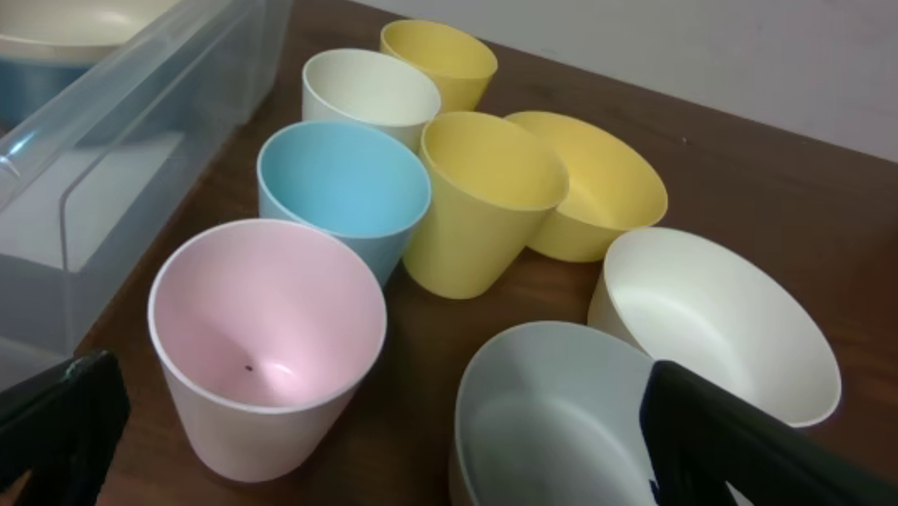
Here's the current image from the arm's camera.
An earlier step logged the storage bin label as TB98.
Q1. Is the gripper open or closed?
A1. The gripper is open.

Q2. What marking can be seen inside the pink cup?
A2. Small dark specks near the bottom

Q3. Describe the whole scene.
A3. Several plain cups and bowls in pink, blue, yellow, white and grey sit on a dark brown wooden surface. A clear plastic container stands on the left, and a pale wall or surface is visible at the top right. Black gripper fingers show at the lower left and lower right.

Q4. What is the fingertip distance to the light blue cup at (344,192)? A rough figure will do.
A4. approximately 19 centimeters

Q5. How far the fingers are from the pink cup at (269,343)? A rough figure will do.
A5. approximately 16 centimeters

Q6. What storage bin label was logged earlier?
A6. TB98

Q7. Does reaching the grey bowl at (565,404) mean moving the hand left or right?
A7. right

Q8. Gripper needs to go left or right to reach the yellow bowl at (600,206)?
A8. right

